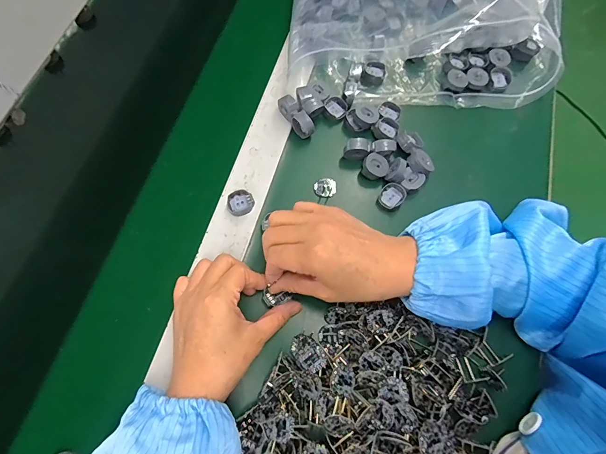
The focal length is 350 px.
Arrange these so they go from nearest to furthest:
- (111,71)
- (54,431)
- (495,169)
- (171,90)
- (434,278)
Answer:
(434,278), (54,431), (495,169), (111,71), (171,90)

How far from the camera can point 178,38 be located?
0.909 m

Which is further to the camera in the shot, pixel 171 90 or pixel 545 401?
pixel 171 90

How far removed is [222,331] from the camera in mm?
282

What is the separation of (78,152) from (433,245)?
2.809 feet

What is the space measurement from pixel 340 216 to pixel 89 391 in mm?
311

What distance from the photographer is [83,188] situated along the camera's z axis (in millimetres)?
818

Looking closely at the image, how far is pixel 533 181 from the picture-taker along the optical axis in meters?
0.421

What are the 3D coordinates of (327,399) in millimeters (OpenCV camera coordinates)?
(19, 144, 297)

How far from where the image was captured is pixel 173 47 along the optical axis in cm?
91.2

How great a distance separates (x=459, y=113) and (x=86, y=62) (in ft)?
2.729

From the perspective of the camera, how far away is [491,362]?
0.344m

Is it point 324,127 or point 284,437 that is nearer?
point 284,437

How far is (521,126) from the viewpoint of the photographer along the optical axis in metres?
0.445

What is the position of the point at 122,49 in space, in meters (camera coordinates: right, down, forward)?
(-0.456, -0.446, 0.848)

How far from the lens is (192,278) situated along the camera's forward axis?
325mm

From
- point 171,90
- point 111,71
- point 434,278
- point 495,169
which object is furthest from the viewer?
point 171,90

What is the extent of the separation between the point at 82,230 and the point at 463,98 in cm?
82.6

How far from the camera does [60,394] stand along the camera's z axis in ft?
1.069

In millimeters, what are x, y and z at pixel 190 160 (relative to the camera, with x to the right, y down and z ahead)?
(-139, -81, 420)

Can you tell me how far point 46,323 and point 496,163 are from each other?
2.781 ft

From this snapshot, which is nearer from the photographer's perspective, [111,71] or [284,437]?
[284,437]

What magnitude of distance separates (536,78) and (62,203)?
90.6cm
